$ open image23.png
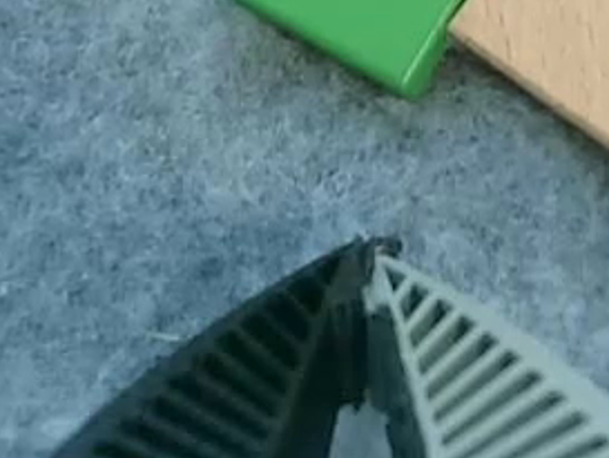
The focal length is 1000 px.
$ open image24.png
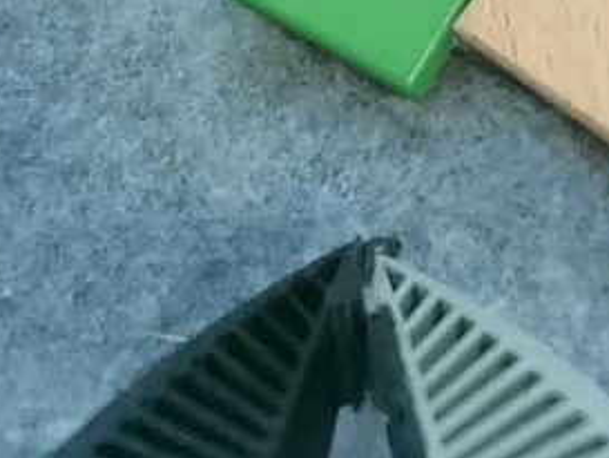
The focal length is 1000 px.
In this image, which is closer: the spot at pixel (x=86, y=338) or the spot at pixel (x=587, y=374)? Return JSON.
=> {"estimate": "spot at pixel (x=587, y=374)"}
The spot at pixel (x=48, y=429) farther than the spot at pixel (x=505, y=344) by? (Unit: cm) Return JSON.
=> {"estimate_cm": 6.0}
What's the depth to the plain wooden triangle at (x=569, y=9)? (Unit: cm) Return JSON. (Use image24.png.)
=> {"estimate_cm": 13.3}
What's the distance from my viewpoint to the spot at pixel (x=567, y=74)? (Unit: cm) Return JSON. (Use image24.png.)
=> {"estimate_cm": 13.2}
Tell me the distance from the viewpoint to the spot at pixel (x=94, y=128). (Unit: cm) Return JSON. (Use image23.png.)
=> {"estimate_cm": 16.6}
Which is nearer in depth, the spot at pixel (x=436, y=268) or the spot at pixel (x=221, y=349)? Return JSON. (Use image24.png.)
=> {"estimate": "spot at pixel (x=221, y=349)"}
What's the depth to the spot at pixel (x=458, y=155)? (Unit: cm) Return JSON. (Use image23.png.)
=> {"estimate_cm": 14.6}
